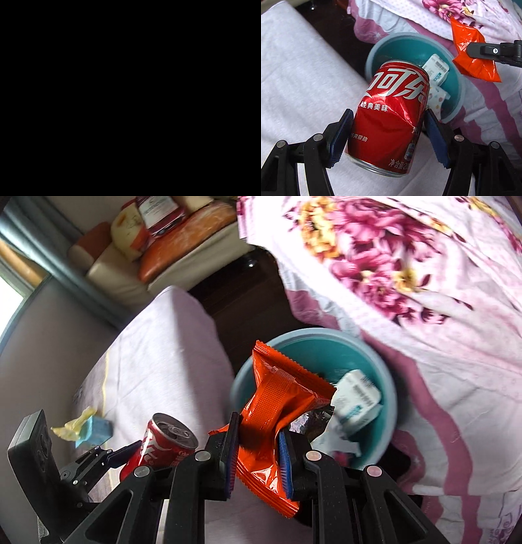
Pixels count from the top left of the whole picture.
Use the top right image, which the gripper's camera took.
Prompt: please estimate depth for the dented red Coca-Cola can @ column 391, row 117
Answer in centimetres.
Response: 9.0 cm

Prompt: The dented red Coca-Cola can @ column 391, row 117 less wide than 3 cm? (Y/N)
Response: N

